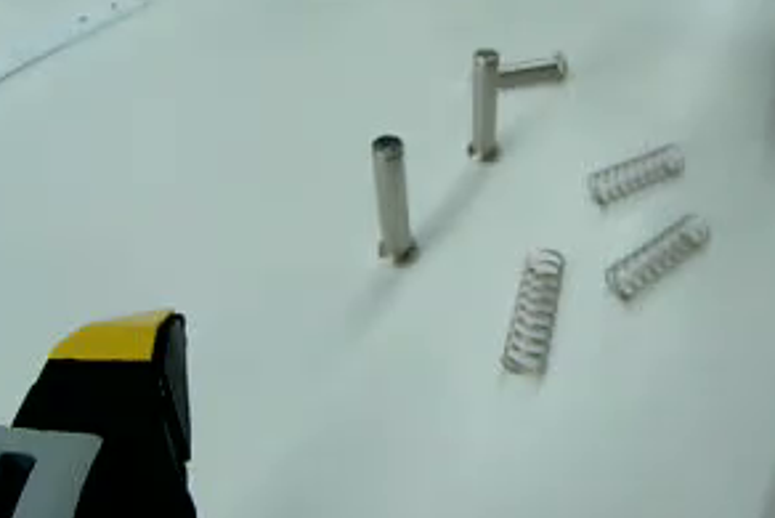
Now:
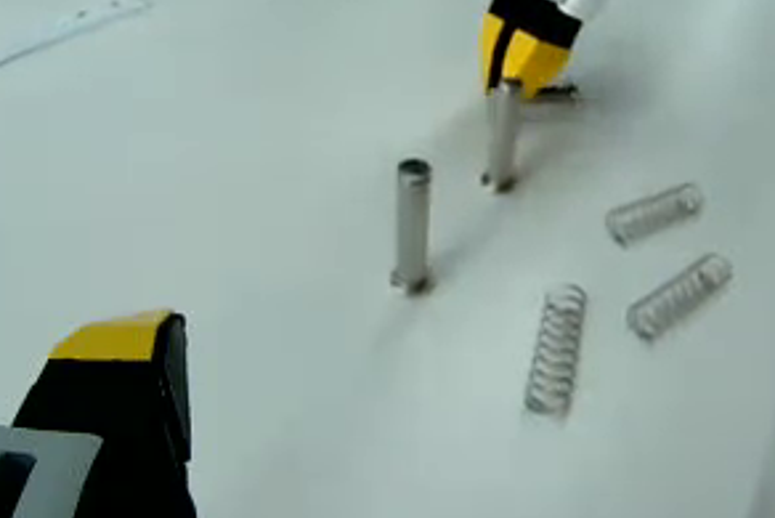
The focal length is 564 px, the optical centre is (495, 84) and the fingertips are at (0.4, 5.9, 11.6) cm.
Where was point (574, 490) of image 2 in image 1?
[551, 450]
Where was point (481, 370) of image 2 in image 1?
[463, 339]
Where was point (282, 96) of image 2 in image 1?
[277, 84]
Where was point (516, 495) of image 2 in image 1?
[494, 456]
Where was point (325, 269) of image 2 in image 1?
[315, 248]
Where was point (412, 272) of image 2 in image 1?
[398, 243]
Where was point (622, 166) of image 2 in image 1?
[605, 129]
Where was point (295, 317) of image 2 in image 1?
[287, 296]
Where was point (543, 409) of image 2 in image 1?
[519, 369]
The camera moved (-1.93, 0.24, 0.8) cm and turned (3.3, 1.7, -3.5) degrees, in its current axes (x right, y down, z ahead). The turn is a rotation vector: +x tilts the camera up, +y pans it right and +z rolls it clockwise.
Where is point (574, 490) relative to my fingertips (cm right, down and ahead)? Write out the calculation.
Same point in image 1: (551, 450)
Lens distortion: too large to triangulate
Depth by eye ≈ 14.2 cm
Right of the camera ≈ 2.5 cm
Down from the camera ≈ 12.7 cm
From the fingertips = (right, down, depth) − fingertips = (2.5, 12.7, 14.2) − (0.4, 5.9, 11.6) = (2.1, 6.8, 2.6) cm
Between the fingers? no
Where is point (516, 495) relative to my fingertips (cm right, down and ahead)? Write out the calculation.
Same point in image 1: (494, 456)
Lens distortion: too large to triangulate
Depth by eye ≈ 13.9 cm
Right of the camera ≈ 0.6 cm
Down from the camera ≈ 12.6 cm
From the fingertips = (right, down, depth) − fingertips = (0.6, 12.6, 13.9) − (0.4, 5.9, 11.6) = (0.2, 6.7, 2.3) cm
Between the fingers? no
